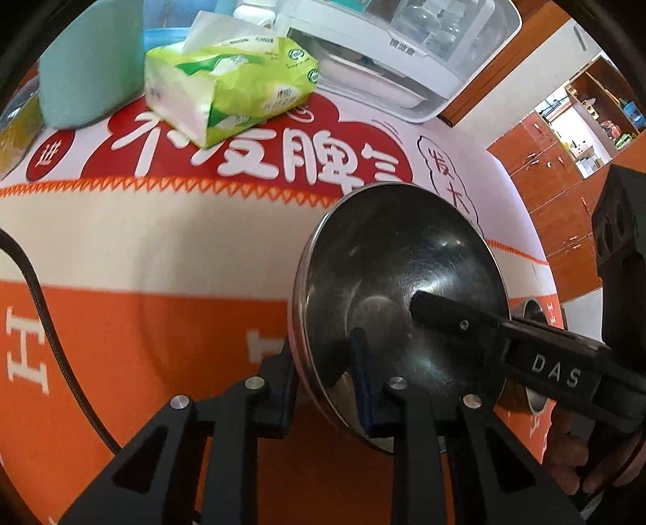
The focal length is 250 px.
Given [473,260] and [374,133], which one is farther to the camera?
[374,133]

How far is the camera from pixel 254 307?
5.02 inches

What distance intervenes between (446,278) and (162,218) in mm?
173

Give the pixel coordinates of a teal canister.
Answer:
(89, 65)

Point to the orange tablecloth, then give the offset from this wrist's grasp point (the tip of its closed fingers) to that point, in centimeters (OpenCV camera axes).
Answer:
(141, 343), offset (-8.8, -0.1, -3.5)

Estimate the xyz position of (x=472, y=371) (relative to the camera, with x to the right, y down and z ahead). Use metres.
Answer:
(0.083, 0.053, 0.110)

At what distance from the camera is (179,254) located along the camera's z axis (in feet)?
0.39

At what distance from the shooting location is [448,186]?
27.2 centimetres

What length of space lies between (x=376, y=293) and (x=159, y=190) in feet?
0.49

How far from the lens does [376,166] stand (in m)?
0.22

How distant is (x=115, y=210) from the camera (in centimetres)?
10.9

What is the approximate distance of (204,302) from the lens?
0.12m

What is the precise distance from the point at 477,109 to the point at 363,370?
591 millimetres

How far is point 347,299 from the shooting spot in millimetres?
139

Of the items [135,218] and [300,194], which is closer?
[135,218]

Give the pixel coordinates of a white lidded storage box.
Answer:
(387, 52)

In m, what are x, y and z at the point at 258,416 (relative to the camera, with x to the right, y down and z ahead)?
(-0.019, 0.043, 0.065)

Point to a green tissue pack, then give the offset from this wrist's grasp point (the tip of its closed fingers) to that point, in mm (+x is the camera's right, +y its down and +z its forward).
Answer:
(229, 92), offset (-57, -148, -14)

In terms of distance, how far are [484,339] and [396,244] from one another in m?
0.07

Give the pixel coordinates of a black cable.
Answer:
[40,306]

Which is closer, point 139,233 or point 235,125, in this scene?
point 139,233

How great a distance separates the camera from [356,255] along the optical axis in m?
0.14
